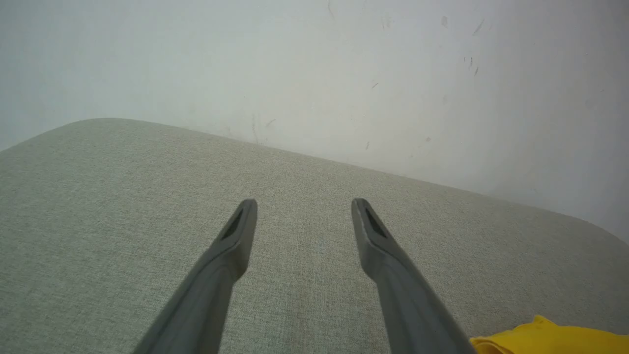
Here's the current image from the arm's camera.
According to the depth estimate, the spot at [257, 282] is 20 centimeters from the camera.
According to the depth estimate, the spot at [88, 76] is 52 centimeters from the camera.
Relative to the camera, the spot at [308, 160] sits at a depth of 41 centimeters.
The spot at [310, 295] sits 19 centimeters from the camera.
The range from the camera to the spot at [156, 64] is 50 centimeters.
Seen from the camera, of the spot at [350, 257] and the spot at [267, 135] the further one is the spot at [267, 135].
